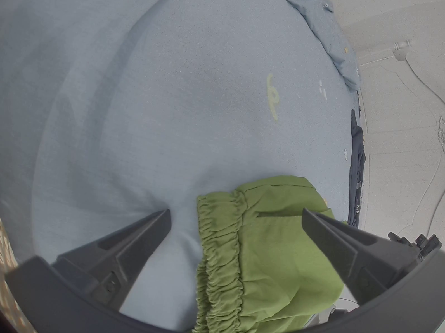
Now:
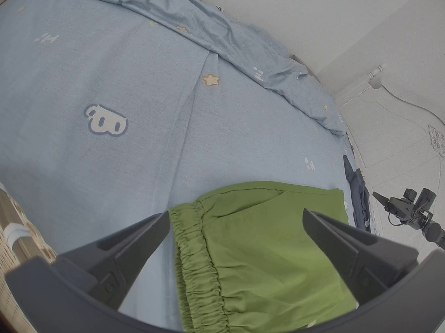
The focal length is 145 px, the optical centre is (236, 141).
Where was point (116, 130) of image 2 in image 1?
out of view
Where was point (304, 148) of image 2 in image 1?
[319, 72]
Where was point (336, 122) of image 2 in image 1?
[353, 72]
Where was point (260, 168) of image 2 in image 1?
[269, 53]
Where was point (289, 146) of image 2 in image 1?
[304, 57]
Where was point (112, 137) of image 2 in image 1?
out of view
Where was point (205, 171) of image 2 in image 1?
[197, 19]
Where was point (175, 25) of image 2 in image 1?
out of view
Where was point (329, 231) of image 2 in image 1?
on the gripper
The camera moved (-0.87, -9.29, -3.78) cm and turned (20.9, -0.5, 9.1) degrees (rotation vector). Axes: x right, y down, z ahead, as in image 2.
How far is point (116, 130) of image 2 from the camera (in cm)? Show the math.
Match in image 1: out of view, so can't triangulate
Estimated depth ≈ 12.5 cm
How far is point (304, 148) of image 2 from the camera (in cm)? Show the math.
Match in image 1: (319, 72)
Lens distortion: too large to triangulate
Estimated depth ≈ 36.2 cm
